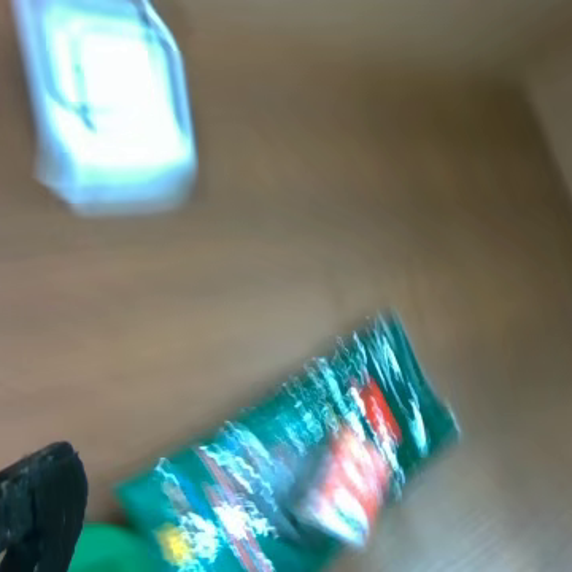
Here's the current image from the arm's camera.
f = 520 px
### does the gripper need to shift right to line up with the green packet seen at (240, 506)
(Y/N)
N.

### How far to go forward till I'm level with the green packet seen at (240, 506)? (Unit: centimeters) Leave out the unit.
19.1

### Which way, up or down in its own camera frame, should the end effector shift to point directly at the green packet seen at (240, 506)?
down

